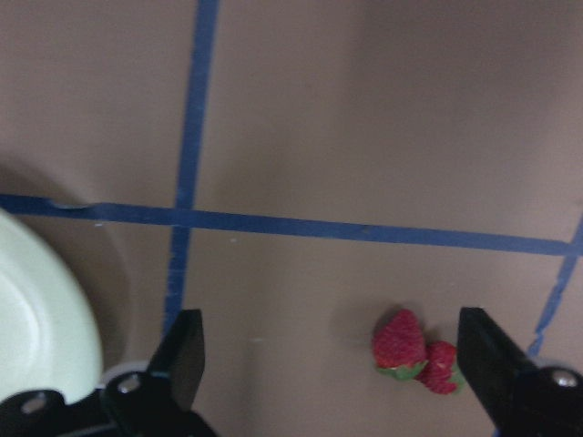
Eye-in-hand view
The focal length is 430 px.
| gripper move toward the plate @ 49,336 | left 14 centimetres, then down 4 centimetres, then forward 5 centimetres |
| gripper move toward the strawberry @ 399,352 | right 4 centimetres, then down 5 centimetres, then forward 7 centimetres |
